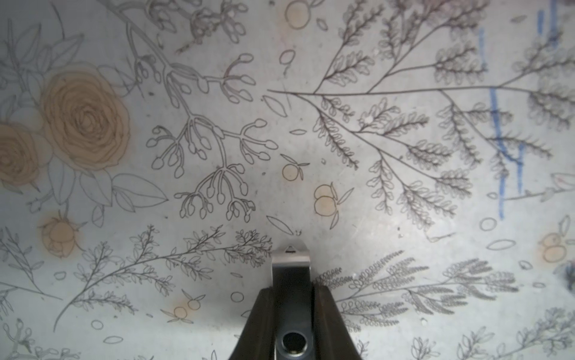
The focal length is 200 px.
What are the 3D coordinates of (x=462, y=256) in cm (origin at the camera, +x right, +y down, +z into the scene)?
(7.3, 3.0, 8.6)

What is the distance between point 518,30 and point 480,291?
3.77 inches

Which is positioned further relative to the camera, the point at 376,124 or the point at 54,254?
the point at 54,254

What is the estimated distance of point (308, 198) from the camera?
8.6cm

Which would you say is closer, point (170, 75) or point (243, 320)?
point (170, 75)

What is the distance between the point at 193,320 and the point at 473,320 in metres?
0.13

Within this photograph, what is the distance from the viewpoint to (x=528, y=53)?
0.07 m

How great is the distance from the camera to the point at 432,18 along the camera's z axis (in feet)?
0.23

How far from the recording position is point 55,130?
3.38 inches

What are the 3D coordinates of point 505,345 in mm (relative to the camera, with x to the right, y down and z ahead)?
(99, 71, 93)

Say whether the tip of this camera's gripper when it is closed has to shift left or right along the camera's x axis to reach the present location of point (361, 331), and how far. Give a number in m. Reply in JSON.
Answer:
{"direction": "right", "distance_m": 0.034}

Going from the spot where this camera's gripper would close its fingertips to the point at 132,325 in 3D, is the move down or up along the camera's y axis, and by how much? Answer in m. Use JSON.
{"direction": "down", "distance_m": 0.019}

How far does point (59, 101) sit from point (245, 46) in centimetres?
8.1

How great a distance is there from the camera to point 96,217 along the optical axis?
0.306 feet

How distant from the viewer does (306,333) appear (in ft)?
0.28

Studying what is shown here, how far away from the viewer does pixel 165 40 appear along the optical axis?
0.251 feet

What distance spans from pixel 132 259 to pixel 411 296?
0.13 metres

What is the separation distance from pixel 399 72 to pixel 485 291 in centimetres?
9.5

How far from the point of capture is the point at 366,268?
0.09 meters

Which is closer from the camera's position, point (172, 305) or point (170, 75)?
point (170, 75)

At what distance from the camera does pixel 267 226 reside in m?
0.09

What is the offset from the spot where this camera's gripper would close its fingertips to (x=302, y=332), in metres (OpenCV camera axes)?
(0.004, 0.009, -0.011)

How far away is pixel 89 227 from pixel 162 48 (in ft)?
0.27

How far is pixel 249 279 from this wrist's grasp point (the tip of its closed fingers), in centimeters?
2.1

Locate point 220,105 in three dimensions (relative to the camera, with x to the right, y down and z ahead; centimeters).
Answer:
(-2.8, -2.8, 8.0)
